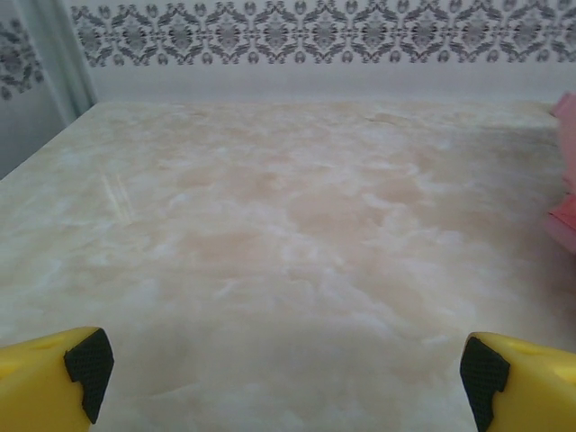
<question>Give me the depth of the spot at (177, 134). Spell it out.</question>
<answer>Thirty-eight centimetres</answer>
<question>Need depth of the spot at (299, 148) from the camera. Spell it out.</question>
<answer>Thirty-four centimetres</answer>
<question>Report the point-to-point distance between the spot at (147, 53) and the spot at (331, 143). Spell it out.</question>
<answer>Twenty-eight centimetres</answer>
